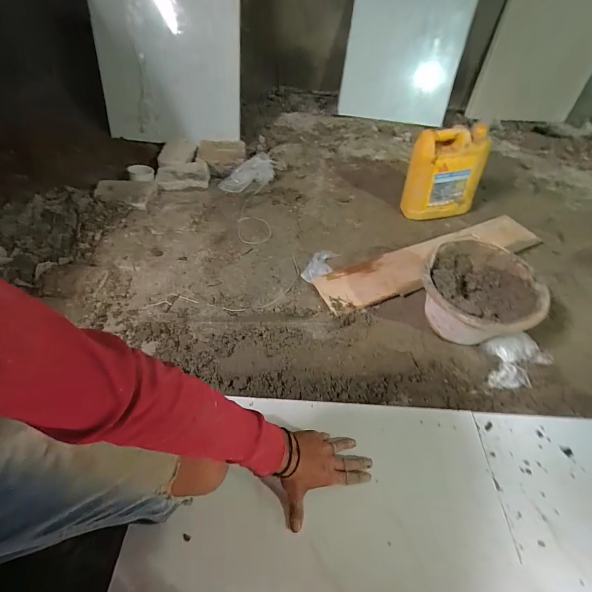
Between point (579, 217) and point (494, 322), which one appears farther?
point (579, 217)

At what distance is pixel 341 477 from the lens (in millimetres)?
506

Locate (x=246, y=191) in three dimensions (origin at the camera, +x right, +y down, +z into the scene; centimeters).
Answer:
(-18.2, -38.3, 113.7)

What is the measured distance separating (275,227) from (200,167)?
1.482 ft

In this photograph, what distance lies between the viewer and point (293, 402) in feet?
2.00

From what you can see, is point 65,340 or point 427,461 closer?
point 65,340

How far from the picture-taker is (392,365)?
0.72m

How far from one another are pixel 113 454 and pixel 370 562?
404 millimetres

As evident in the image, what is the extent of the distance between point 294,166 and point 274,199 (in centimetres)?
26.9

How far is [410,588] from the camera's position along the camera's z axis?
442 millimetres

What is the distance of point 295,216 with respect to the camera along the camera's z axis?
1078 mm

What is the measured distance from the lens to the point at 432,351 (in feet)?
2.44

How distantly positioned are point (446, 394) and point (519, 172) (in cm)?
130.3

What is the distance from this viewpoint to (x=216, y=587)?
44.1 centimetres

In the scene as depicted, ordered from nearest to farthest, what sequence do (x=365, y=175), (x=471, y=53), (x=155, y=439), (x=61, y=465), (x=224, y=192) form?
(x=155, y=439), (x=61, y=465), (x=224, y=192), (x=365, y=175), (x=471, y=53)

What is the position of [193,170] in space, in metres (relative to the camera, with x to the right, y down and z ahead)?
(-0.399, -0.489, 1.201)

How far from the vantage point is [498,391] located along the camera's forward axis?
667mm

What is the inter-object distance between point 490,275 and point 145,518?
2.712ft

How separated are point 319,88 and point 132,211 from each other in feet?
4.29

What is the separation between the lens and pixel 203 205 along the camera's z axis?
42.68 inches

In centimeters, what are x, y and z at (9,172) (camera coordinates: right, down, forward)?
(-112.0, -48.2, 120.9)

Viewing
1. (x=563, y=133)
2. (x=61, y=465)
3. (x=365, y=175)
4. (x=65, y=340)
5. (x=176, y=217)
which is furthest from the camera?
(x=563, y=133)
